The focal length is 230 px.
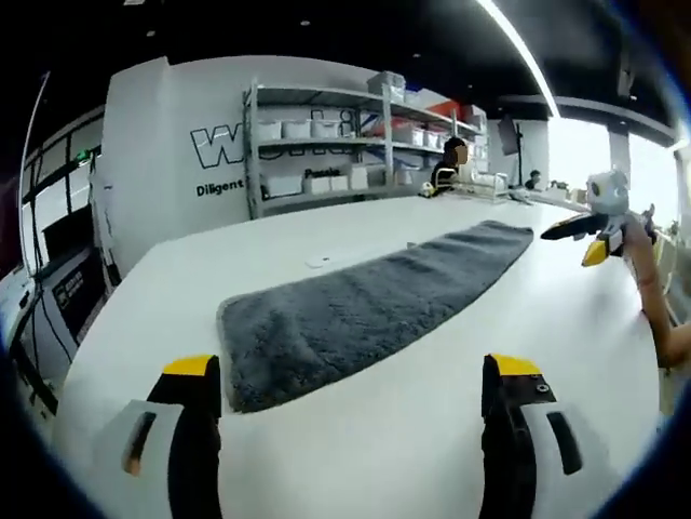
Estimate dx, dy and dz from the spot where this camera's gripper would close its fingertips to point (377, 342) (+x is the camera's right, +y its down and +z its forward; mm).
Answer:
(28, 25, 76)

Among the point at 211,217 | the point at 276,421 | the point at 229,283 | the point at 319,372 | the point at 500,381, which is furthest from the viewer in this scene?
the point at 211,217

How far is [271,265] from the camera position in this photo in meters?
0.413

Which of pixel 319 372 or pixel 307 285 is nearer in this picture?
pixel 319 372

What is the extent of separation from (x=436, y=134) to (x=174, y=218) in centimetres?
360.2

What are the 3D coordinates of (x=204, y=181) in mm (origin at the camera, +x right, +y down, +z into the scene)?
(-1526, -823, 1959)

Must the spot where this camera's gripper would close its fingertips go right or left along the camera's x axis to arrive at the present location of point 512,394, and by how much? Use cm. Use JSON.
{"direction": "right", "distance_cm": 6.9}

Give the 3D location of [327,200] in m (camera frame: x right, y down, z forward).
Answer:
(-0.276, -0.742, 2.828)

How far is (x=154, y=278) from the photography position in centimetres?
37.8

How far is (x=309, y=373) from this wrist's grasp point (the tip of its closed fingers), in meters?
0.064

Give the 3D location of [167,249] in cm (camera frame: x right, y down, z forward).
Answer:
(-62.0, -3.5, 60.0)

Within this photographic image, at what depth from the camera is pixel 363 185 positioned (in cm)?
267.2

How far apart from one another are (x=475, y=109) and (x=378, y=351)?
227.02 inches

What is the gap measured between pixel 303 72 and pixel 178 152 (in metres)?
1.813

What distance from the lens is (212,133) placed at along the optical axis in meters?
1.838

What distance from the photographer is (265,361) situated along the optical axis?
0.564 ft

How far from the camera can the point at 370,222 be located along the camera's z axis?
69.8cm

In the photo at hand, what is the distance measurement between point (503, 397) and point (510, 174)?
19.840ft

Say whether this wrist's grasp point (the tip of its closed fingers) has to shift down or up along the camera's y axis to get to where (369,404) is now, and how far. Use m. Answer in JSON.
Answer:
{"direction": "down", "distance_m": 0.058}

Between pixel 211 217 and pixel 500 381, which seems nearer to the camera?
pixel 500 381

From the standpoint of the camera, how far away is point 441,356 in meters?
0.186

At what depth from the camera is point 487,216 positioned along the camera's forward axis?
745mm

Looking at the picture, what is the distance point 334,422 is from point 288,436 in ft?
0.113

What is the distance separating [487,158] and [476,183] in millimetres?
4149

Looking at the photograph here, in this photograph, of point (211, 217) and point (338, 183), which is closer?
point (211, 217)

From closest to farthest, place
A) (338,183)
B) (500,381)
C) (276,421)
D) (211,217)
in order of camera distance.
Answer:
(500,381), (276,421), (211,217), (338,183)

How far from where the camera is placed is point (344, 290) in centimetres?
29.6
